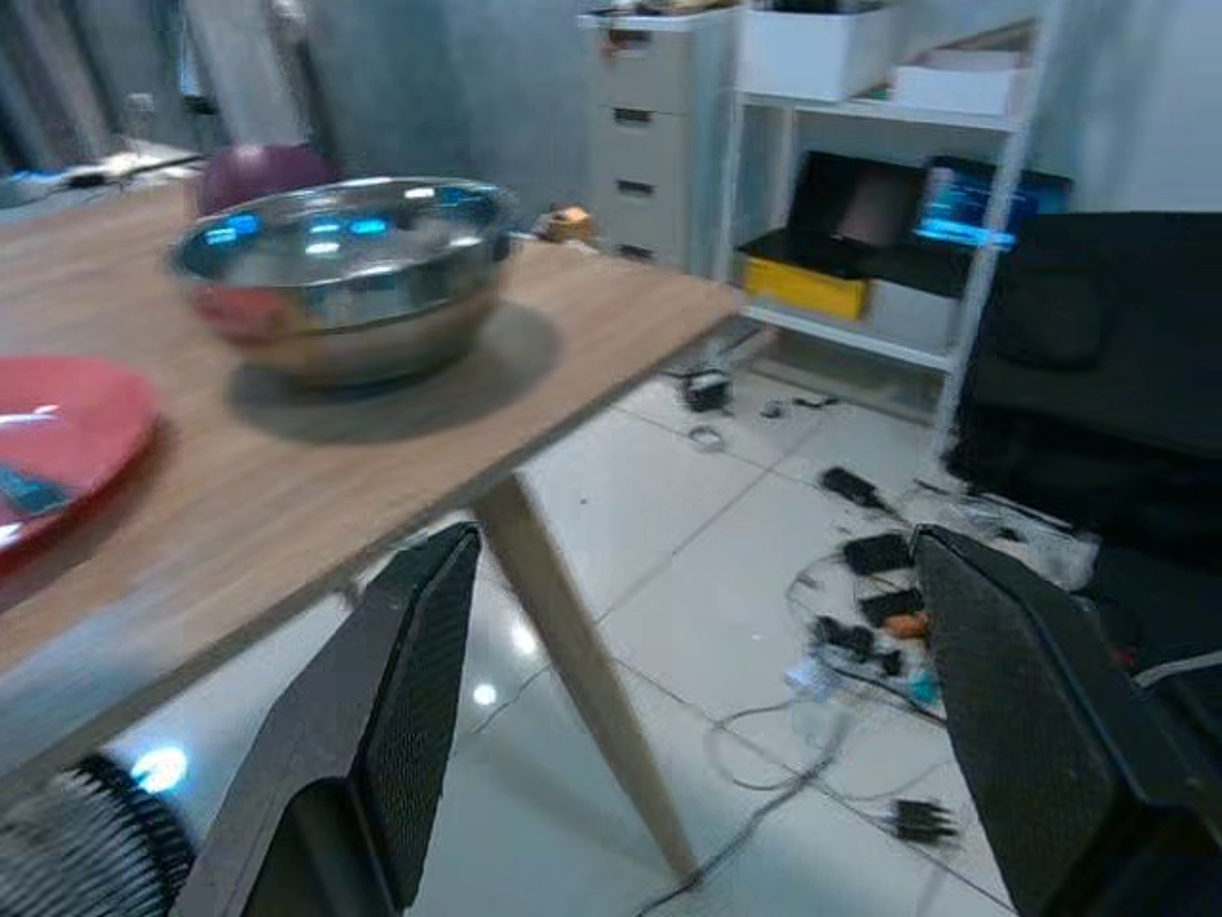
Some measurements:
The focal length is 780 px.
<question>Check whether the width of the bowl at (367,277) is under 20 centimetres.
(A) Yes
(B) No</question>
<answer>A</answer>
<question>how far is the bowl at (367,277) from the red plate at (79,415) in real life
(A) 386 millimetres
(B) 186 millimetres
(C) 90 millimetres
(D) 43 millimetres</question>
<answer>B</answer>
